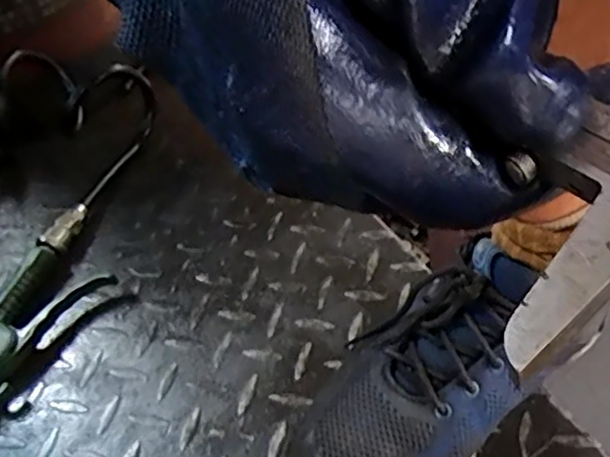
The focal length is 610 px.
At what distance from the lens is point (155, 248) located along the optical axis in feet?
1.736

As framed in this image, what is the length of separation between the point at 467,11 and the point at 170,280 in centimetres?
41.3

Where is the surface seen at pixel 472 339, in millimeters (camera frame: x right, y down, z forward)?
(91, 61, 318)

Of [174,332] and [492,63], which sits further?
[174,332]

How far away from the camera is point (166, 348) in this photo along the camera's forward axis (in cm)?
45.6

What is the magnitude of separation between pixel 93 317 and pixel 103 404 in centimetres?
8.5

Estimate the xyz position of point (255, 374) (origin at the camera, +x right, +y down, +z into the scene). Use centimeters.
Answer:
(-3.3, 10.1, 42.3)

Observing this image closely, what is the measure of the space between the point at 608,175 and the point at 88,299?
44.8 cm

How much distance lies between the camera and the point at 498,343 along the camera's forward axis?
1.031 feet

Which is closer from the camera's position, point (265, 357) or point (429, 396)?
point (429, 396)

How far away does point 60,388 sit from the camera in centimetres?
44.8

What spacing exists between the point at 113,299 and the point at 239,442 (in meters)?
0.174

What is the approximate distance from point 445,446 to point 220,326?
0.669 feet

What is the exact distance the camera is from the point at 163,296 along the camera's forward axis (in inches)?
19.37

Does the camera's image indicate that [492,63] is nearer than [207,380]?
Yes

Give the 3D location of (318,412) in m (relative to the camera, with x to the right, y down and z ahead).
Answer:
(0.008, 0.106, 0.344)

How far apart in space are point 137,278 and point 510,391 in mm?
314

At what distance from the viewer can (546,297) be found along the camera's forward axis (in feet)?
0.331

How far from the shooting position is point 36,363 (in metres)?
0.464

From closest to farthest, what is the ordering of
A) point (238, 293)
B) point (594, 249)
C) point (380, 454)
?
point (594, 249)
point (380, 454)
point (238, 293)

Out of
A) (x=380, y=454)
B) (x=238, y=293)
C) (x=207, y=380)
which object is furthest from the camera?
(x=238, y=293)

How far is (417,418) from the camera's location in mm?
315

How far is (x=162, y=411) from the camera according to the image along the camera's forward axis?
0.419 metres
